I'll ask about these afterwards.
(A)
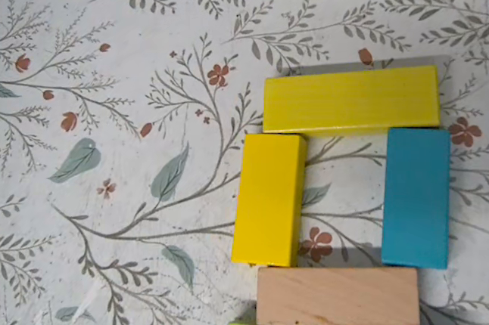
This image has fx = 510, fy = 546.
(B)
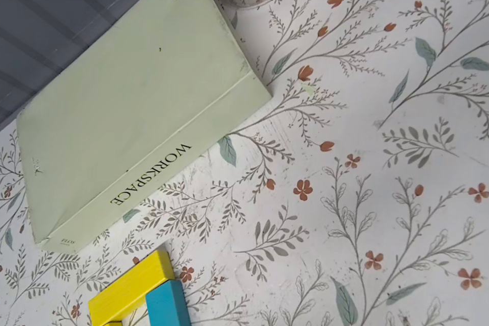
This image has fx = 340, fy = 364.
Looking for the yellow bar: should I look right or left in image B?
Left
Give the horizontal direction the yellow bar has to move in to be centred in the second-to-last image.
Left
